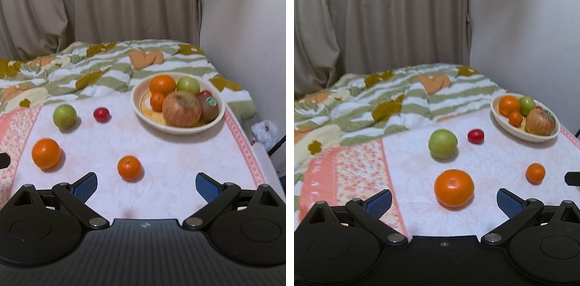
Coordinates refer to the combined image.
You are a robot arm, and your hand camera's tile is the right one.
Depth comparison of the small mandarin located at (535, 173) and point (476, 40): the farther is point (476, 40).
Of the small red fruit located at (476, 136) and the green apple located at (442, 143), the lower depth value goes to the green apple.
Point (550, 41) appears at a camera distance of 0.62 metres.
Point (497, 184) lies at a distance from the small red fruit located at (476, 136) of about 0.11 metres.
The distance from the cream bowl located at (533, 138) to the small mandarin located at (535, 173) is 0.09 metres.
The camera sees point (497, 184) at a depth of 0.27 metres.
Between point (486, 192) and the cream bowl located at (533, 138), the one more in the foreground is point (486, 192).
